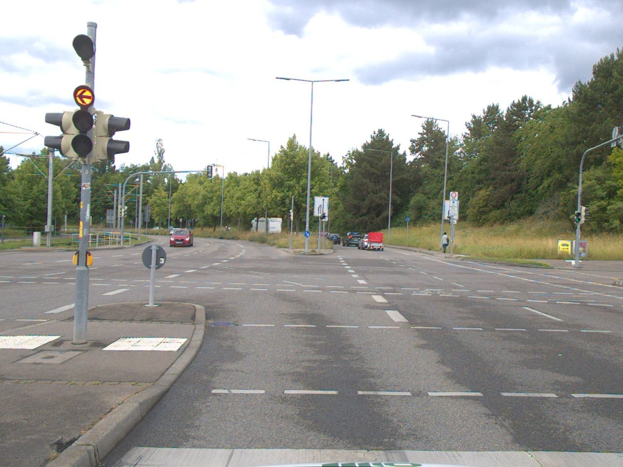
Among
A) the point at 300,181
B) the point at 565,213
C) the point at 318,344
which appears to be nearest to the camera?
the point at 318,344

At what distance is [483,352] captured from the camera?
8.11 metres

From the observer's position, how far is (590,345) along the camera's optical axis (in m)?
8.66

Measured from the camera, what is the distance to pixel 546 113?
62664mm

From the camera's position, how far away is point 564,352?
7979mm

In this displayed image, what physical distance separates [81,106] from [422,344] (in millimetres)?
5256

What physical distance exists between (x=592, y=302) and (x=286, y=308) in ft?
23.4

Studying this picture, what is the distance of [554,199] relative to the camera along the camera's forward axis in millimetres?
62946

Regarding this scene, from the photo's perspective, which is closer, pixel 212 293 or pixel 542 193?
pixel 212 293

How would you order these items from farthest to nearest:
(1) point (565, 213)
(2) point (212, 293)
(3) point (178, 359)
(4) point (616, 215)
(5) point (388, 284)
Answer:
(1) point (565, 213) → (4) point (616, 215) → (5) point (388, 284) → (2) point (212, 293) → (3) point (178, 359)

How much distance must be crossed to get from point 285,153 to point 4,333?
179 feet

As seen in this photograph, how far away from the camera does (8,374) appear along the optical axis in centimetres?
646

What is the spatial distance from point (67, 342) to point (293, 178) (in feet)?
181

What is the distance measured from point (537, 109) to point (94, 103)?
67669 mm

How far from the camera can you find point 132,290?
1524 cm

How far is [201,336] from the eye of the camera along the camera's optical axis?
8.92 metres

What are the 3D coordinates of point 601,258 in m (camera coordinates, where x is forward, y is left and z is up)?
(36.81, -17.30, -1.46)

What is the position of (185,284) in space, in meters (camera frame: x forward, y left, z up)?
(17.47, 3.46, -1.34)

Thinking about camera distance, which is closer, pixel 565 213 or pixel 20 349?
pixel 20 349

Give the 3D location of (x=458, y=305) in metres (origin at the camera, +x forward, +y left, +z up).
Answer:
(13.25, -3.14, -1.46)

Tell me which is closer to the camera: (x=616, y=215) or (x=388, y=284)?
(x=388, y=284)

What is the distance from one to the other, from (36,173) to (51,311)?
241ft

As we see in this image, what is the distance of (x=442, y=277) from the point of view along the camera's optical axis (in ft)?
74.5
